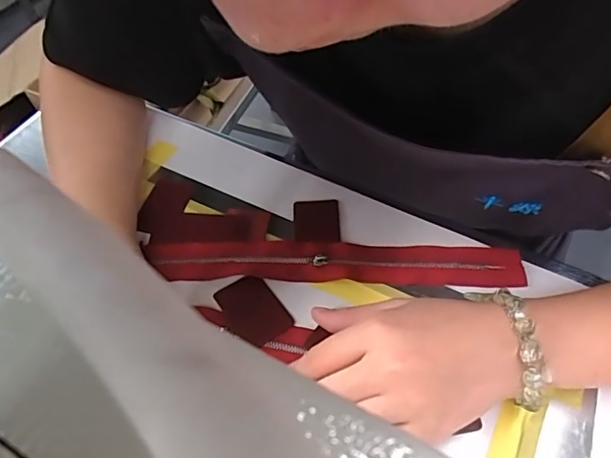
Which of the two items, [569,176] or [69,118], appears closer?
[569,176]

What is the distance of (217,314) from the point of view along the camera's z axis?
1.093ft

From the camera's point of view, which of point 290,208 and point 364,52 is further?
point 290,208

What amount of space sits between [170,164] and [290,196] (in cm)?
11.1

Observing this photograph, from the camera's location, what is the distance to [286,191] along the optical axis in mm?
397

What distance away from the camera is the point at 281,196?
0.395 m

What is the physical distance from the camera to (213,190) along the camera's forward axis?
0.399 metres

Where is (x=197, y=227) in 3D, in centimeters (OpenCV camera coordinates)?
(-8.4, -0.1, 38.2)

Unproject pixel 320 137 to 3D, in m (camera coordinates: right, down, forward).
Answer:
(0.010, -0.063, 0.335)

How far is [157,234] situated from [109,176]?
56 millimetres

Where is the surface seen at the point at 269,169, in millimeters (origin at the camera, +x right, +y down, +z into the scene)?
(-31, -51, 415)

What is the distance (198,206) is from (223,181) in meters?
0.038

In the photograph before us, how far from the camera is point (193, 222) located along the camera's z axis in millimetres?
386

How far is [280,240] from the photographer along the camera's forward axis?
37.0 cm

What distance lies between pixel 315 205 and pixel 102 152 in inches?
6.63

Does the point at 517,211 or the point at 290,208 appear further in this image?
the point at 290,208

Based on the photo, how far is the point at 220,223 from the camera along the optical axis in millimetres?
382

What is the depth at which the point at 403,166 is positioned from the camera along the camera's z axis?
1.050 ft

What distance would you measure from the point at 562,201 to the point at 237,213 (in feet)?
0.749

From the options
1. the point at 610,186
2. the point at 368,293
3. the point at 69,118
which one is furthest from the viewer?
the point at 69,118

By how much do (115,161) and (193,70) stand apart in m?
0.104

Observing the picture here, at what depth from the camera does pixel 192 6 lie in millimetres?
399

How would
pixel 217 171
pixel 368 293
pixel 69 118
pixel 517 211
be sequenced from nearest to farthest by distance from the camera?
pixel 517 211 < pixel 368 293 < pixel 69 118 < pixel 217 171
